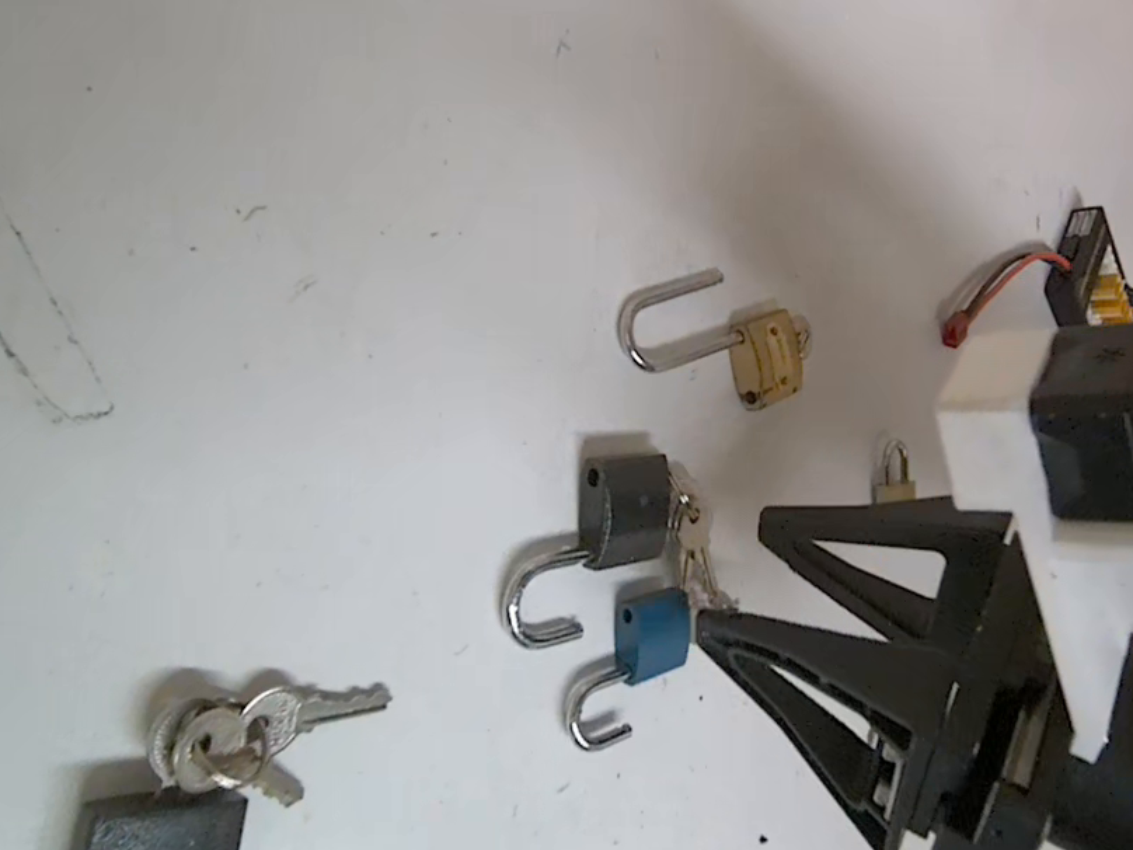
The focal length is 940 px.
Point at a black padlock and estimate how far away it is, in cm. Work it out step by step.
Position in the image: (624, 480)
Edge pixels: (626, 455), (626, 564)
Apparent size = 564 - 455 = 109 px
Real size ≈ 3.1 cm
Depth = focal length · real size / apparent size = 940 · 3.1 / 109 = 26.7 cm
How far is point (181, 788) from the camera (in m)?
0.20
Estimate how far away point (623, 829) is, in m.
0.30
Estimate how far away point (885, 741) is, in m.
0.23
